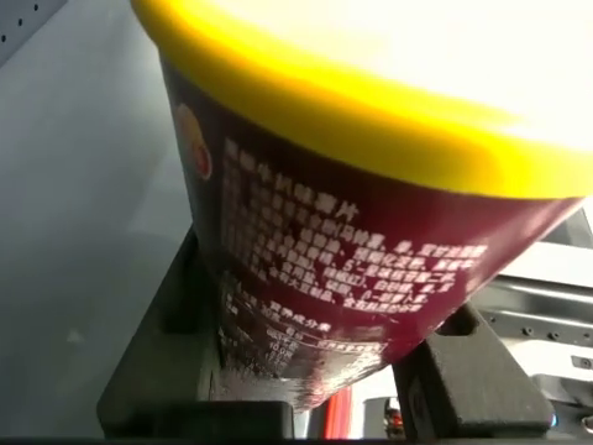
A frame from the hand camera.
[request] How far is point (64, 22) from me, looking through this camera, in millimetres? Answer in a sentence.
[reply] Seen from the camera, point (64, 22) lies at a depth of 370 millimetres.
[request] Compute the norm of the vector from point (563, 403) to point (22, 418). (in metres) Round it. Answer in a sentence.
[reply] Measured in 3D, the distance from point (563, 403) to point (22, 418) is 0.43 metres.
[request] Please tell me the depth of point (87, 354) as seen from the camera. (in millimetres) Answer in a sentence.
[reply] Point (87, 354) is at a depth of 205 millimetres.
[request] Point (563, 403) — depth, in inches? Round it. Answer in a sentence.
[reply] From the viewpoint of this photo, point (563, 403) is 15 inches away.
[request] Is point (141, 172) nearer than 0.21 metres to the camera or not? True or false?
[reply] false
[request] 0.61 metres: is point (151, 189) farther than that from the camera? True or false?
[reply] false
